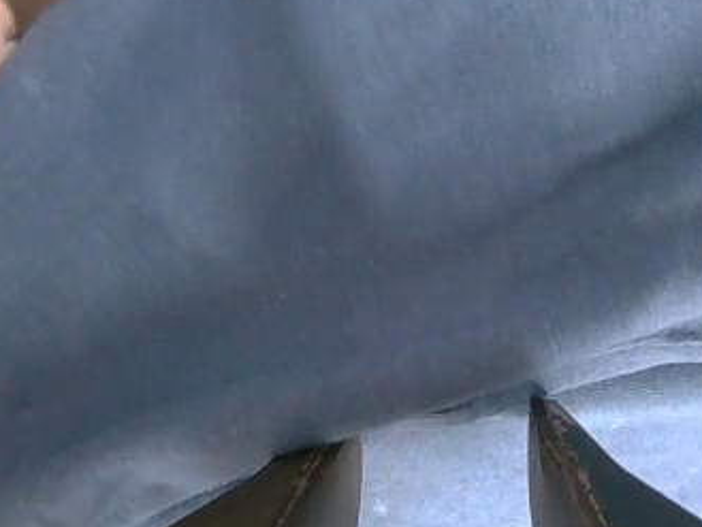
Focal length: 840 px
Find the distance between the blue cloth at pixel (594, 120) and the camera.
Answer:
Roughly 0.115 m
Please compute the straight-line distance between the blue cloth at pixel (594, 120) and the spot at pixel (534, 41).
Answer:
Roughly 0.015 m
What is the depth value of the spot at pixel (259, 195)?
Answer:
Roughly 0.121 m
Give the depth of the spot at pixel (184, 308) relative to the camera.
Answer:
Roughly 0.131 m
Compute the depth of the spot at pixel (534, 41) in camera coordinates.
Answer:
Roughly 0.110 m
